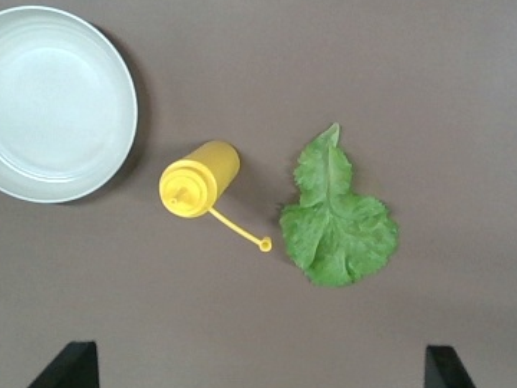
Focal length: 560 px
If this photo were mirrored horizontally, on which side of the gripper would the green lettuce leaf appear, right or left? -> Left.
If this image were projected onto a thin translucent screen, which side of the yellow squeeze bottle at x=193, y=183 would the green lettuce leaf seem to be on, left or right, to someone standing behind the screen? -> Left.
